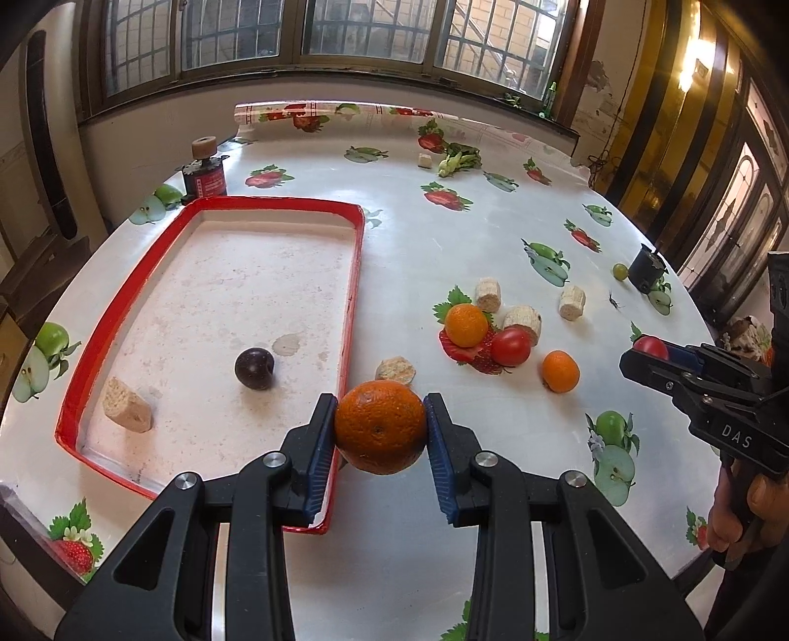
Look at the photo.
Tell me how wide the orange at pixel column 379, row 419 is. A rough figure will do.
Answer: 3 centimetres
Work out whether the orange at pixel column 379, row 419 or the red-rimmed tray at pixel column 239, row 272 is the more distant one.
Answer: the red-rimmed tray
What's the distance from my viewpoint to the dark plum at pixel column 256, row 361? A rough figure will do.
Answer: 18 centimetres
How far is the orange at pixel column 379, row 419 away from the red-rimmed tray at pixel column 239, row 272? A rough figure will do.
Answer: 22 centimetres
